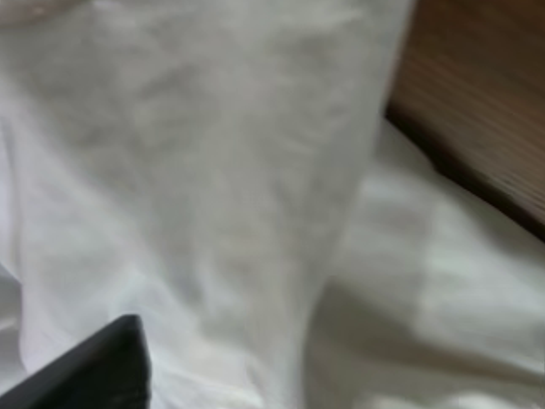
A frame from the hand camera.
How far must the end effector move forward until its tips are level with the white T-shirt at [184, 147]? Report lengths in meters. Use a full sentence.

The forward offset of the white T-shirt at [184, 147] from the gripper's fingertips along the gripper's axis is 0.067 m.

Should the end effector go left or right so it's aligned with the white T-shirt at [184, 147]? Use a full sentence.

To bring the tool in line with the white T-shirt at [184, 147], nudge it left.

